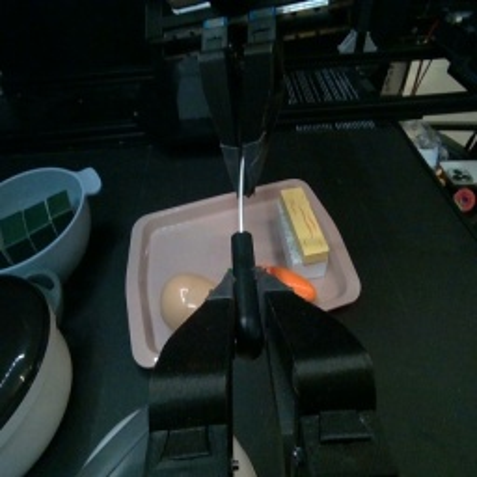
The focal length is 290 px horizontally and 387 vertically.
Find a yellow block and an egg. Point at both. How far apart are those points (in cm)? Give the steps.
Yellow block: at (310, 241), depth ≈ 32.6 cm
Egg: at (185, 293), depth ≈ 28.2 cm
Gap in the image plane ≈ 13.6 cm
Depth gap = 32.6 − 28.2 = 4.4 cm
Straight-line distance = √(gap in the image plane² + depth gap²) = √(13.6² + 4.4²) = 14.3 cm
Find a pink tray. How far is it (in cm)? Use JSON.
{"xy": [194, 237], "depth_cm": 38.4}
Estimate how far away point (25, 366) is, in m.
0.21
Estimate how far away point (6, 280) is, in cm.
24.9
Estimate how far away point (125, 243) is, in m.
0.38
